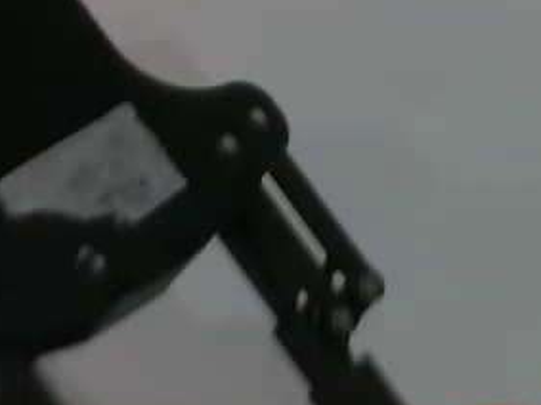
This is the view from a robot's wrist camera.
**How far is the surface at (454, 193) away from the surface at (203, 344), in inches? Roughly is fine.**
It comes to 5 in.

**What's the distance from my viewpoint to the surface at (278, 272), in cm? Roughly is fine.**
It's roughly 22 cm from the lens.

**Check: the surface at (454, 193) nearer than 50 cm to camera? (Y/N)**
Y.

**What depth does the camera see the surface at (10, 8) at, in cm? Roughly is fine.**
It's about 21 cm away.

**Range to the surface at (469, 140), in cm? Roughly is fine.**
Close to 43 cm.

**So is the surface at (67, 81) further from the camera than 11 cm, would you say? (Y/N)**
Y.

